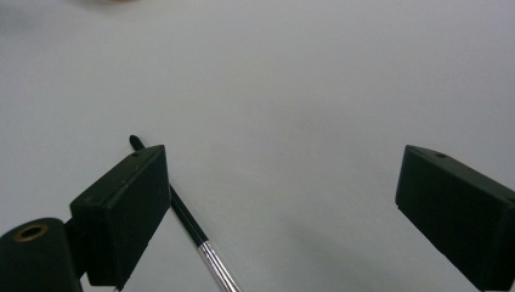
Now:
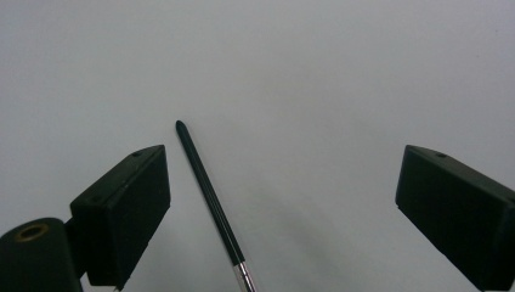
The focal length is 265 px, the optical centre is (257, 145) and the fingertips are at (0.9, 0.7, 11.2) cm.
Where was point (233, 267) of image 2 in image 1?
[197, 249]
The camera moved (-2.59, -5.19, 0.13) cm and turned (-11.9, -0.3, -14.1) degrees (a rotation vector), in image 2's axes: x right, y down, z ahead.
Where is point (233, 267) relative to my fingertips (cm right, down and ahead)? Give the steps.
Same point in image 1: (197, 249)
Lens distortion: small
Without the rotation = (197, 249) rotated by (11.9, 0.3, 14.1) degrees = (186, 174)
Parallax in y = 174 - 267 = -93 px
Pixels from centre = 174 - 145 = 29 px
Depth = (focal length * move down - pixels from centre * move ahead) / parallax = (265 * (-5.19) - 29 * 0.13) / (-93) = (-1375.35 - 3.77) / (-93) = -1379.12 / (-93) = 14.8 cm
Right of the camera = (x - centre x) * depth / focal length = (233 - 257) * 14.8 / 265 = -1.3 cm
Down from the camera = (y - centre y) * depth / focal length = (267 - 145) * 14.8 / 265 = 6.8 cm
From the fingertips = (right, down, depth) - fingertips = (-1.3, 6.8, 14.8) - (0.9, 0.7, 11.2) = (-2.2, 6.1, 3.6) cm
Between the fingers? no
